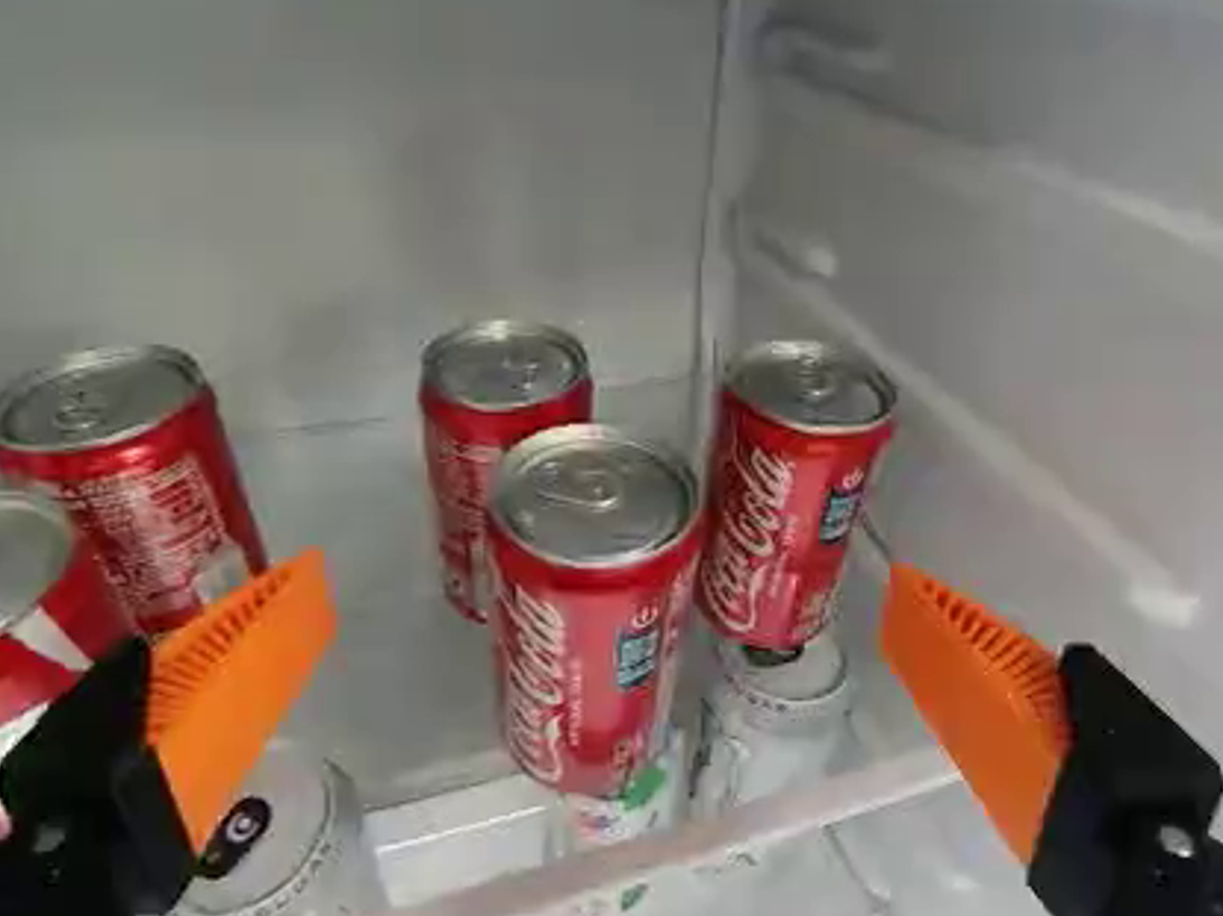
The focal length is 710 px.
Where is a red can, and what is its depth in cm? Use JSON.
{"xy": [808, 407], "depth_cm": 22.0}
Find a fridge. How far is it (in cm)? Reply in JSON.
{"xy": [1044, 51], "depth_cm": 20.4}
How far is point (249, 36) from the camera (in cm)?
31.5
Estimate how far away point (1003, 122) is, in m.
0.221
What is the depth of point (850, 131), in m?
0.291
